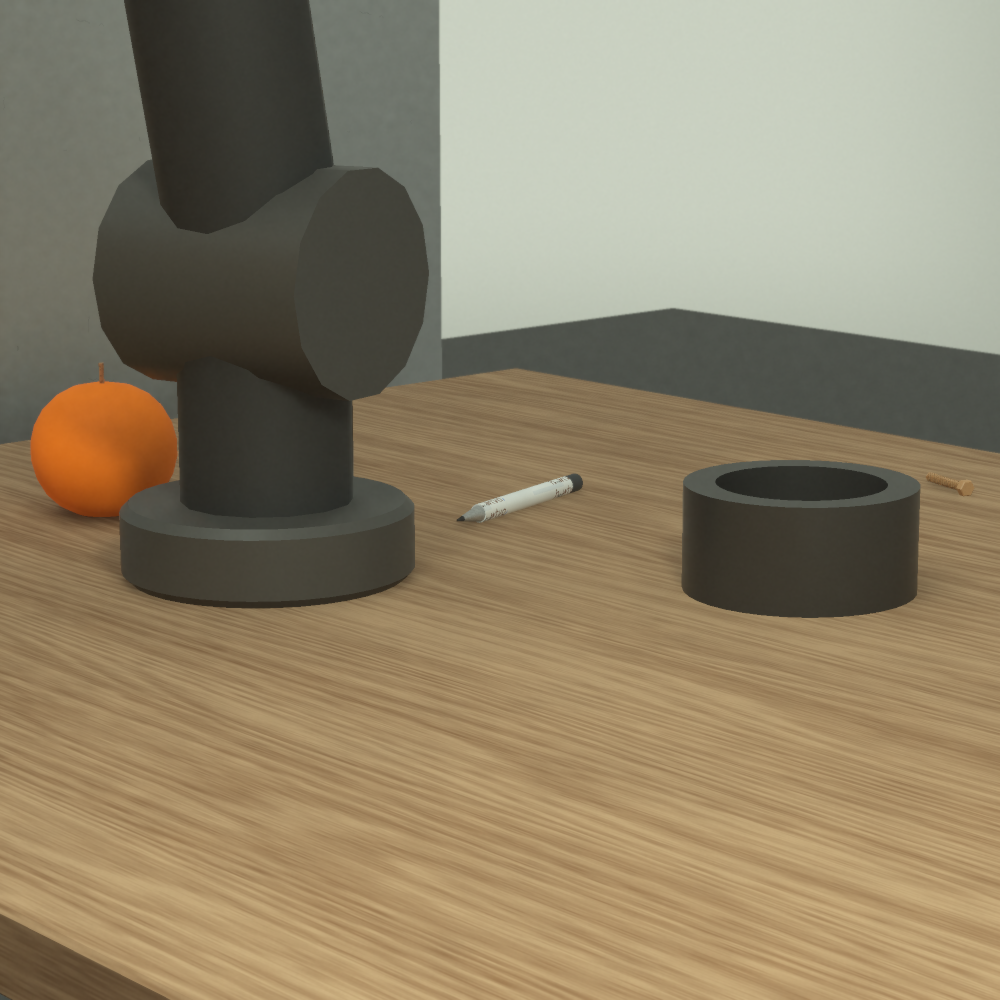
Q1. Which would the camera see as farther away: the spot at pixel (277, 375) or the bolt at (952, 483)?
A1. The bolt at (952, 483)

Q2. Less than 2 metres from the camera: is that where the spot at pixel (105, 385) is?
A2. Yes

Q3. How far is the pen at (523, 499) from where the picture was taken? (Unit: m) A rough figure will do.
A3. 1.34 metres

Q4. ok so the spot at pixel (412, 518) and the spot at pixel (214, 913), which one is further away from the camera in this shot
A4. The spot at pixel (412, 518)

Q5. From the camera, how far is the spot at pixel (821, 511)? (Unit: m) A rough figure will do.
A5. 1.12 metres

